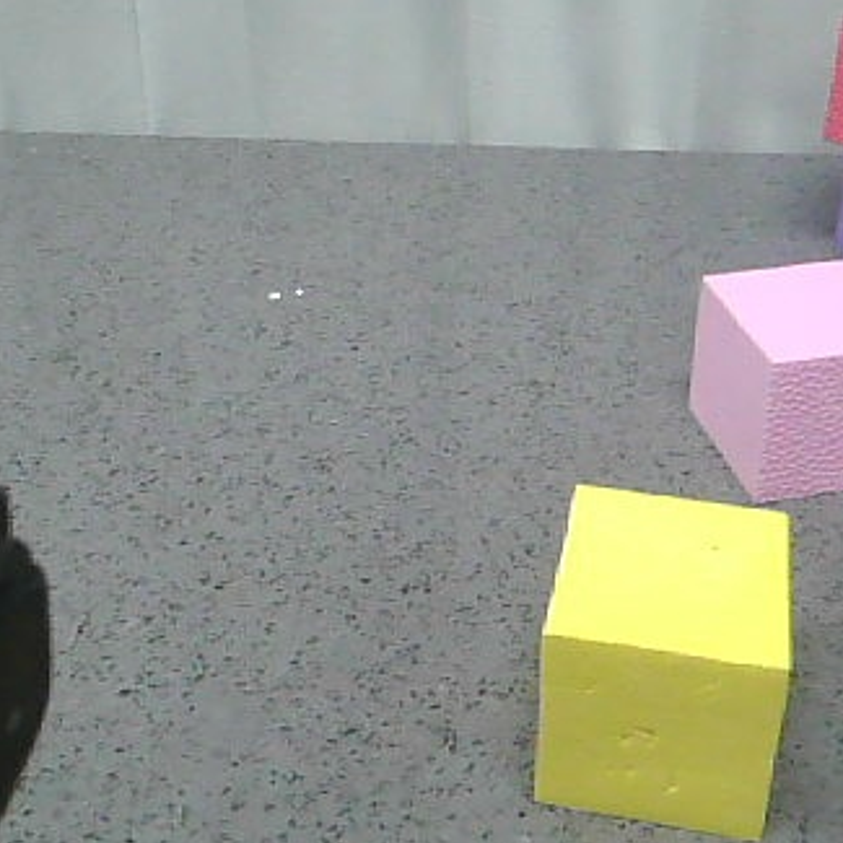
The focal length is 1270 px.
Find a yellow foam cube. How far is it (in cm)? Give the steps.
Pixel: (665, 631)
Edge pixels: (637, 819), (695, 503)
Apparent size = √((695 − 637)² + (819 − 503)²) = 321 px
Actual size ≈ 8.4 cm
Depth = focal length × actual size / apparent size = 1270 × 8.4 / 321 = 33.2 cm
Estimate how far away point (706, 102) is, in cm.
72.4
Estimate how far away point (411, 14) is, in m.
0.70
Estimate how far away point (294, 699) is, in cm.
37.1
